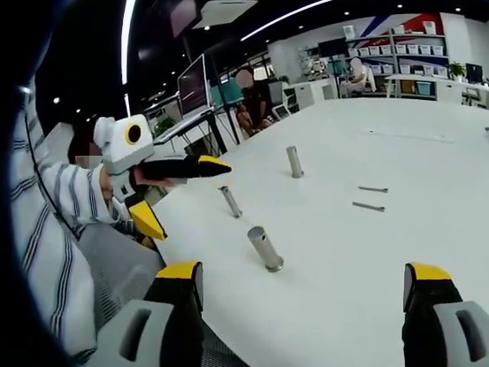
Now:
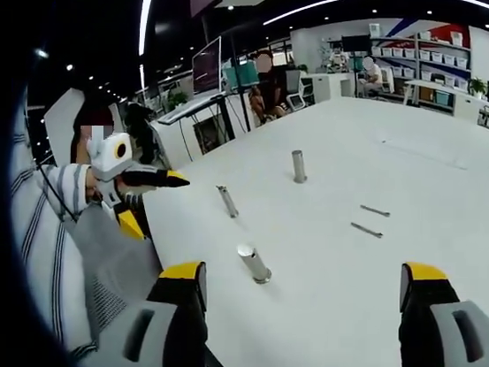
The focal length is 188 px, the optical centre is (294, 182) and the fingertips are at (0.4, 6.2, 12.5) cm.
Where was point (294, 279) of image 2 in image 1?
[306, 262]
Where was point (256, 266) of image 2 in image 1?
[268, 253]
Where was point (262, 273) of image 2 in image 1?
[274, 261]
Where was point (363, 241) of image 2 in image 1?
[366, 218]
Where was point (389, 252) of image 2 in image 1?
[392, 225]
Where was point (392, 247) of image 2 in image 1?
[394, 220]
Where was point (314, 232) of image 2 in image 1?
[318, 216]
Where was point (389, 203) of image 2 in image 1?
[385, 182]
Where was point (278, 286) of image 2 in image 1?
[290, 273]
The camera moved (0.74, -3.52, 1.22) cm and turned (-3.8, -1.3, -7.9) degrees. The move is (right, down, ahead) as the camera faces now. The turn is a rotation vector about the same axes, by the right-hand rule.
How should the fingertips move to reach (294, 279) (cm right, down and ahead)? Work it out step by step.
In image 1: (306, 262)
Lens distortion: too large to triangulate
Estimated depth ~ 21.2 cm
Right of the camera ~ 0.1 cm
Down from the camera ~ 12.1 cm
Offset = (right, down, depth) - fingertips = (0.1, 12.1, 21.2) - (0.4, 6.2, 12.5) = (-0.3, 5.9, 8.7) cm
If I closed now, would that point be between the fingertips? no
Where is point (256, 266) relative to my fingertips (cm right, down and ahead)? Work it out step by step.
In image 1: (268, 253)
Lens distortion: too large to triangulate
Estimated depth ~ 19.4 cm
Right of the camera ~ -4.2 cm
Down from the camera ~ 9.4 cm
Offset = (right, down, depth) - fingertips = (-4.2, 9.4, 19.4) - (0.4, 6.2, 12.5) = (-4.6, 3.2, 6.9) cm
If I closed now, would that point be between the fingertips? no
